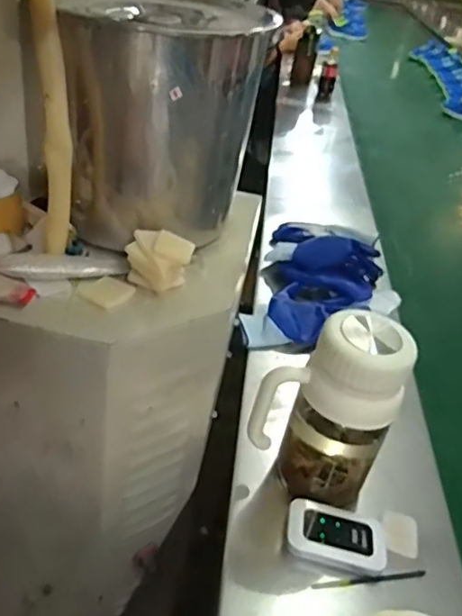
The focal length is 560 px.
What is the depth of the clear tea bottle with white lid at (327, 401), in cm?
57.2
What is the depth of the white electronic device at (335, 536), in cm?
56.1
